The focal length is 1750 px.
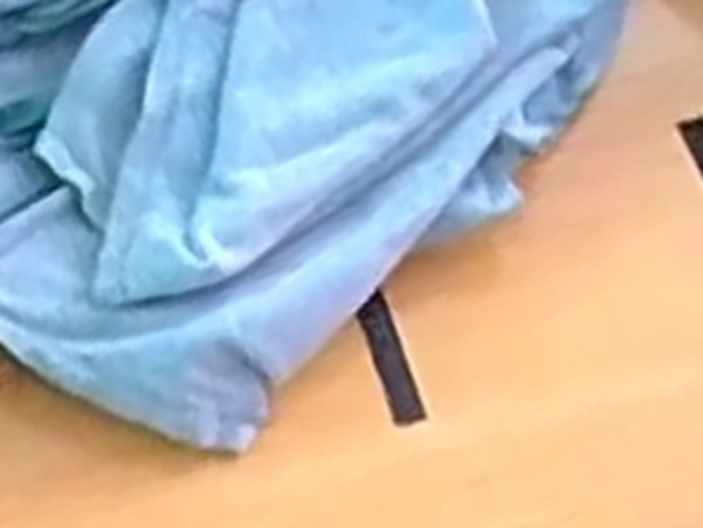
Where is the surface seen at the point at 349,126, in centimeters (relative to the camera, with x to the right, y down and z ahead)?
(-0.1, -3.7, 47.6)

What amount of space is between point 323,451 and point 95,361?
0.212ft

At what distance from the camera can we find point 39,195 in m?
0.479

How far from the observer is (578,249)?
50.9 cm

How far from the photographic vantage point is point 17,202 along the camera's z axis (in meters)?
0.480

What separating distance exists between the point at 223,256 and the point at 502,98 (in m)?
0.101

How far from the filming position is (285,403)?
47.0cm

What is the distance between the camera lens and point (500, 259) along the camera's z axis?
0.508m

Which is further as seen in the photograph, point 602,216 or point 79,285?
point 602,216

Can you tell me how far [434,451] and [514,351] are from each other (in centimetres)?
3.9

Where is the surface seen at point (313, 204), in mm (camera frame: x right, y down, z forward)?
(-10, -16, 471)

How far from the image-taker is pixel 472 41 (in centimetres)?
49.6

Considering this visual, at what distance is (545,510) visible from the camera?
468 mm

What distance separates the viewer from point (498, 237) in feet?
1.679

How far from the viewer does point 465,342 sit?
489 millimetres

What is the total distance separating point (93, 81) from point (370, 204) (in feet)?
0.281

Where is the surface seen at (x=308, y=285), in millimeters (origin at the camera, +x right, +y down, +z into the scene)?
(-11, 6, 462)

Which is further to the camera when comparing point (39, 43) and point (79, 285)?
point (39, 43)

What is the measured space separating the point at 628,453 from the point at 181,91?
156 millimetres

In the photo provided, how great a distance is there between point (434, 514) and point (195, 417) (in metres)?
0.067
